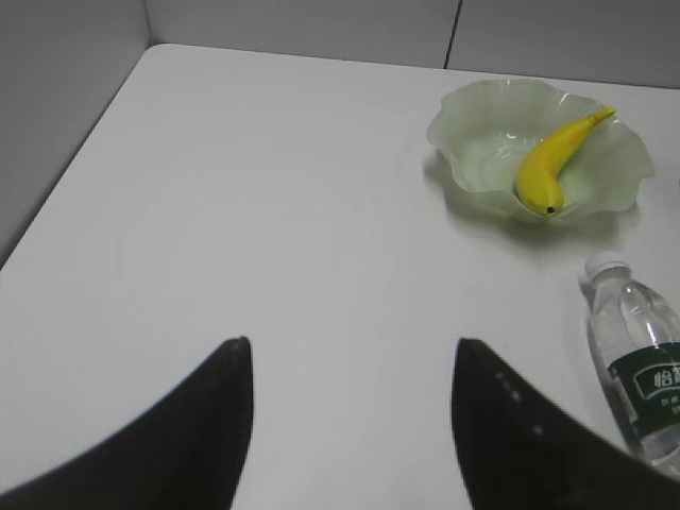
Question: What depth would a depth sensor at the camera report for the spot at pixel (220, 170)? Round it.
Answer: I'd estimate 53 cm.

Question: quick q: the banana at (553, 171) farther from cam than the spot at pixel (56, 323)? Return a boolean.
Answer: True

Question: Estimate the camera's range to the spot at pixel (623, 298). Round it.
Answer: Roughly 40 cm from the viewpoint.

